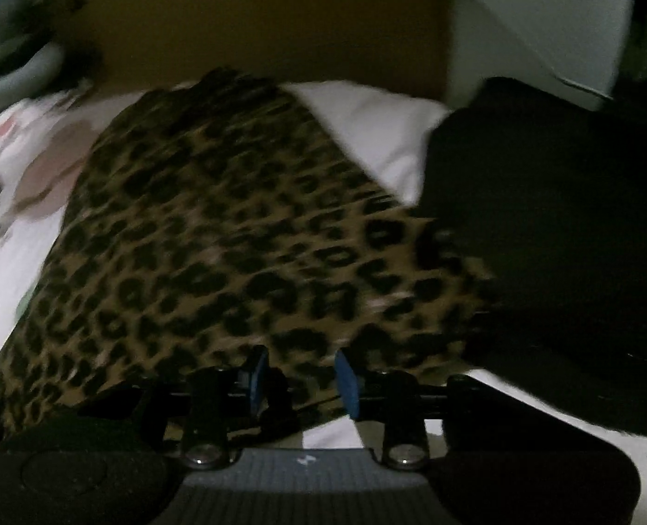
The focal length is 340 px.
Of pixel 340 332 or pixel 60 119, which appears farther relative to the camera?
pixel 60 119

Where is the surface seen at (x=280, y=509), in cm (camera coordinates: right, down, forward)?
(-0.6, 3.8, 4.4)

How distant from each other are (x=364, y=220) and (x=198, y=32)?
1.469 feet

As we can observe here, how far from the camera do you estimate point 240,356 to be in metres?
0.163

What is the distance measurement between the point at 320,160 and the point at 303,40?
0.758 ft

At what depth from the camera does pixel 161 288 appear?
18.6 cm

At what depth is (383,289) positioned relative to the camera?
0.171 meters

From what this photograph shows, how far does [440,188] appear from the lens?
0.260 meters

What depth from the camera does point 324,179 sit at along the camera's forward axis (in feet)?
0.784

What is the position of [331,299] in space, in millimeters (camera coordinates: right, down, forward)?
(4, 18, 170)

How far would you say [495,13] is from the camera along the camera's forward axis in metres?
0.248

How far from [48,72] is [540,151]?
91.6cm

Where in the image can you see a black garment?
[553,236]

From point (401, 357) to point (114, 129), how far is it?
32.0 cm

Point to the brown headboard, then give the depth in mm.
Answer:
[265, 18], 361 mm

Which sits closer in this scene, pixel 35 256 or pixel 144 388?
pixel 144 388

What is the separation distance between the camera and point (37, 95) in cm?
50.7

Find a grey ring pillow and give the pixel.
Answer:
(10, 69)

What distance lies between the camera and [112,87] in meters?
0.604

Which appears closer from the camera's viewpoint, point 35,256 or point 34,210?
point 35,256
